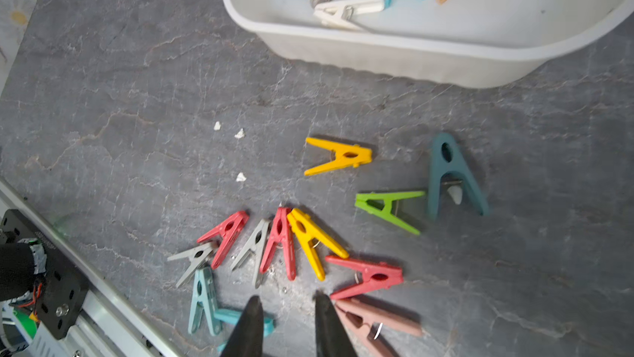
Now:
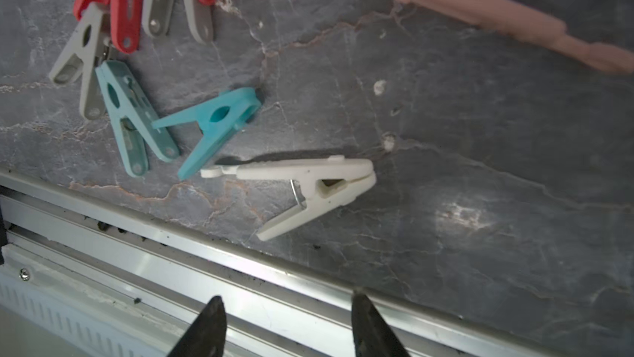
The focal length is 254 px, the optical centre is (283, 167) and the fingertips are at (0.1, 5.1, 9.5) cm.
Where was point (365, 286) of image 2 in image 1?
out of view
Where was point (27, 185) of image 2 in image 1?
[112, 294]
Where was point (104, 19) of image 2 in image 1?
[212, 252]
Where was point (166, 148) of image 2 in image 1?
[215, 327]
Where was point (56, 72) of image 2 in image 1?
[172, 258]
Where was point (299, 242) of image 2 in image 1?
out of view
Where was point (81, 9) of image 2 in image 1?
[201, 241]
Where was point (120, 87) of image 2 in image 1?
[205, 285]
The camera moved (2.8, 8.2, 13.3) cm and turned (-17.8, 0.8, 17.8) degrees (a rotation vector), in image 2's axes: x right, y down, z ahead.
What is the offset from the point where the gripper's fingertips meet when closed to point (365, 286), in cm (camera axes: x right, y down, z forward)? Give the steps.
In image 1: out of view, so can't triangulate
Depth ≈ 11.9 cm
Right of the camera ≈ 3.9 cm
Down from the camera ≈ 5.2 cm
From the fingertips = (right, down, depth) − fingertips = (3.9, 5.2, 11.9) − (0.1, 5.1, 9.5) = (3.8, 0.1, 2.4) cm
Between the fingers? no
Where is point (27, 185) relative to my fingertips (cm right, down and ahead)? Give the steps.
In image 1: (112, 294)
Lens distortion: small
Without the rotation = (112, 294) rotated by (17.8, -0.8, -17.8) degrees = (158, 248)
Parallax in x = 158 − 27 = 131 px
Pixels from centre = 158 − 283 = -125 px
Depth = (focal length × move right − pixels from centre × move ahead) ÷ parallax = (254 × 2.8 − (-125) × 13.3) ÷ 131 = (711.2 − (-1662.5)) ÷ 131 = 2373.7 ÷ 131 = 18.1 cm
Right of the camera ≈ -18.4 cm
Down from the camera ≈ 1.2 cm
From the fingertips = (right, down, depth) − fingertips = (-18.4, 1.2, 18.1) − (0.1, 5.1, 9.5) = (-18.5, -3.9, 8.6) cm
Between the fingers? no
